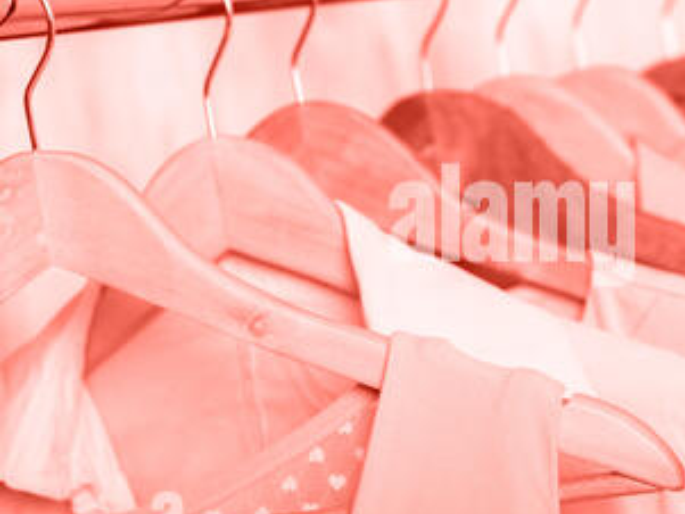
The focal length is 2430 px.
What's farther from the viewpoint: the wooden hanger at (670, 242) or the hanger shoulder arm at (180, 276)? the wooden hanger
